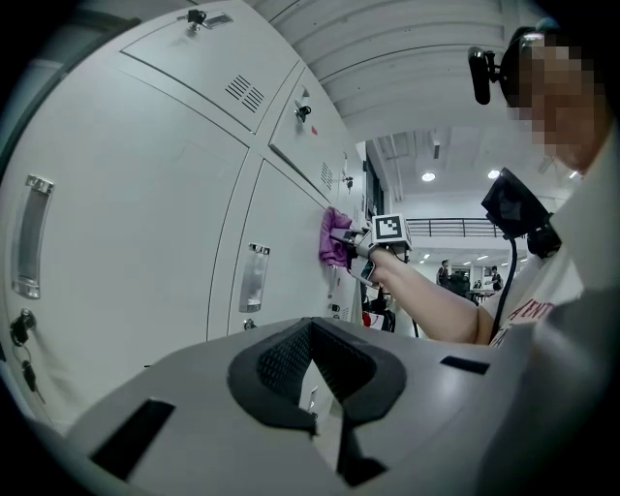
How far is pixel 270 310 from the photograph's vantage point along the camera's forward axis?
9.90 inches

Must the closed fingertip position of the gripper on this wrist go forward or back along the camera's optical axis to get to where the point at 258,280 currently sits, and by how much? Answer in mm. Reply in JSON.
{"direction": "forward", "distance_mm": 119}

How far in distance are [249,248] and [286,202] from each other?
11.9 centimetres

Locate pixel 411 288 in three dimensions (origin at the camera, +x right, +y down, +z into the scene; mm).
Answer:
(194, 79, 245)

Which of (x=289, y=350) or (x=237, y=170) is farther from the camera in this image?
(x=237, y=170)

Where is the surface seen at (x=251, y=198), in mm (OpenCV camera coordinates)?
(-93, -77, 213)

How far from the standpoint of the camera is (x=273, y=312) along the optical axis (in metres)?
0.257

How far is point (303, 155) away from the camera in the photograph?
0.312 m

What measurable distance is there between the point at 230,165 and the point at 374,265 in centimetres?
32.0

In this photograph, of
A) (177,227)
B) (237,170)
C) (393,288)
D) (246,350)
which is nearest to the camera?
(246,350)

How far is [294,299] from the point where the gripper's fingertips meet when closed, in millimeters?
212

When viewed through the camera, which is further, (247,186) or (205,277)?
(247,186)

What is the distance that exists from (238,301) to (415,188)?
23.929 feet

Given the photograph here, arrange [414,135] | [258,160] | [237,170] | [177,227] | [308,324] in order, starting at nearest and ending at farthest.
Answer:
[308,324], [177,227], [237,170], [258,160], [414,135]

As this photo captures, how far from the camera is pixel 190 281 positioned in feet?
0.470

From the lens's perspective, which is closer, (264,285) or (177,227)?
(177,227)

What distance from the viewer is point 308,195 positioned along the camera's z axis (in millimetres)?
340

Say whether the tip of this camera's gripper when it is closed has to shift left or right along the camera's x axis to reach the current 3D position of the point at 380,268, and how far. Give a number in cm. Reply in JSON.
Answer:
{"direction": "right", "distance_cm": 13.8}

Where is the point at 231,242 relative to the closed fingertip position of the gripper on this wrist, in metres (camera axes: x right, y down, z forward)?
(-0.119, -0.060, 0.079)

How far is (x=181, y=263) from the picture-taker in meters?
0.135

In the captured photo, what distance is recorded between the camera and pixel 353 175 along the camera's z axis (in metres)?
0.624

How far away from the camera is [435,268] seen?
5559mm

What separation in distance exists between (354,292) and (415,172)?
6.150 meters

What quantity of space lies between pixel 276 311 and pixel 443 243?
720.3 centimetres

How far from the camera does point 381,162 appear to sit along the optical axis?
4124mm

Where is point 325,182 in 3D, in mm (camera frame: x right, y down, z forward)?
(41, -188, 401)

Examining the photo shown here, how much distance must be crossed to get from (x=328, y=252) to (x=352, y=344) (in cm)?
31.2
